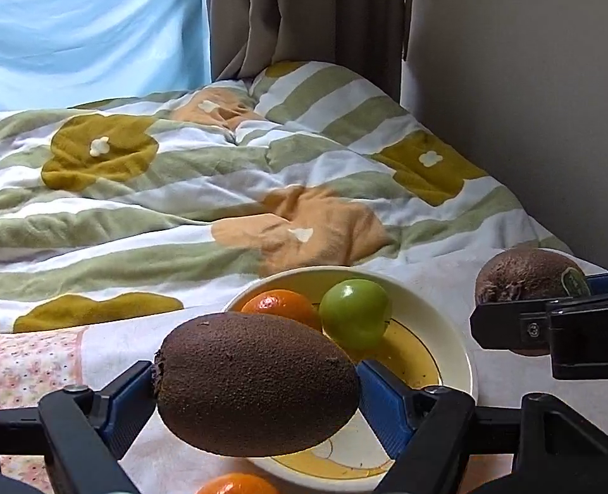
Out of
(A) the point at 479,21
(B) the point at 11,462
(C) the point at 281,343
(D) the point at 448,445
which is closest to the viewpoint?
(D) the point at 448,445

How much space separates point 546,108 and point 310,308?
0.931 metres

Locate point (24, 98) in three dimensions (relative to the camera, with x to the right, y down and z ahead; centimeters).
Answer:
(-87.1, -48.2, 125.6)

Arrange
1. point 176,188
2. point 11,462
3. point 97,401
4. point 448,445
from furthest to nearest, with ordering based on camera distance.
point 176,188, point 11,462, point 97,401, point 448,445

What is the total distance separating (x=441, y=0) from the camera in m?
1.203

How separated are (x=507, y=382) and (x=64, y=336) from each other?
1.263 feet

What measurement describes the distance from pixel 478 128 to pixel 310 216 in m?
0.676

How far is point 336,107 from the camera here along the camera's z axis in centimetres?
112.0

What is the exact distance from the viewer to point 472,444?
0.304ft

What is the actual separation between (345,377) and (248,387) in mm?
28

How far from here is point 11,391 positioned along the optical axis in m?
0.309

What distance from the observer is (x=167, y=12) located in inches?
51.75

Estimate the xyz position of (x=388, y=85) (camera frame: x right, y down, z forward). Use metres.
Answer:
(0.288, -0.534, 1.491)

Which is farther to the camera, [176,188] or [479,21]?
[479,21]

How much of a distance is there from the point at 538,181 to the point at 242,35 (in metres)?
0.880

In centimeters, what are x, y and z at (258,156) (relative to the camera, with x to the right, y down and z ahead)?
(-8.8, -17.7, 91.0)

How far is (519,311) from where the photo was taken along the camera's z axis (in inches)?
6.18

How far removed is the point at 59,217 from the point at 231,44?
0.770 meters

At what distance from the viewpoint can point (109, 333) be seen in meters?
0.378

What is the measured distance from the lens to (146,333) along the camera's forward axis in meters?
0.377

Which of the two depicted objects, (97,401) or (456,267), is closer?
(97,401)

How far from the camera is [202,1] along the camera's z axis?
4.367 feet

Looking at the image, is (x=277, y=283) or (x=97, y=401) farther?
(x=277, y=283)
